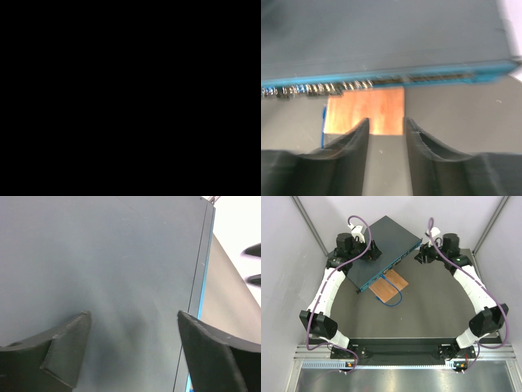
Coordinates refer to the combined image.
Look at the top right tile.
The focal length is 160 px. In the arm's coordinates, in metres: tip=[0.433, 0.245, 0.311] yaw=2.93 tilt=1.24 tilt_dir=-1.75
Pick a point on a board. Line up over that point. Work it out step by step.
Board: pixel (367, 107)
Going straight down, the gripper lands at: (398, 146)
Offset right in the picture ≈ -0.085 m
Offset up in the picture ≈ 0.105 m
Picture right, in the arm's axes = (cos(yaw), sin(yaw)) = (cos(2.93), sin(2.93)) = (-0.978, 0.210)
Picture up, in the arm's axes = (-sin(yaw), cos(yaw)) = (-0.210, -0.978)
Move = offset right × picture right + offset up × picture up = -0.085 × (-0.978, 0.210) + 0.105 × (-0.210, -0.978) = (0.061, -0.121) m
Target = tip + move = (0.433, 0.245) + (0.061, -0.121) = (0.494, 0.124) m
Distance to move = √(0.061² + (-0.121)²) = 0.136 m
Already lined up (within 0.02 m)? 0.136 ≥ 0.02, so no
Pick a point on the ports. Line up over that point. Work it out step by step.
Ports: pixel (322, 87)
Going straight down, the gripper lands at: (398, 146)
Offset right in the picture ≈ -0.068 m
Offset up in the picture ≈ 0.036 m
Picture right, in the arm's axes = (cos(yaw), sin(yaw)) = (cos(2.93), sin(2.93)) = (-0.978, 0.210)
Picture up, in the arm's axes = (-sin(yaw), cos(yaw)) = (-0.210, -0.978)
Move = offset right × picture right + offset up × picture up = -0.068 × (-0.978, 0.210) + 0.036 × (-0.210, -0.978) = (0.059, -0.049) m
Target = tip + move = (0.433, 0.245) + (0.059, -0.049) = (0.492, 0.196) m
Distance to move = √(0.059² + (-0.049)²) = 0.077 m
Already lined up (within 0.02 m)? 0.077 ≥ 0.02, so no
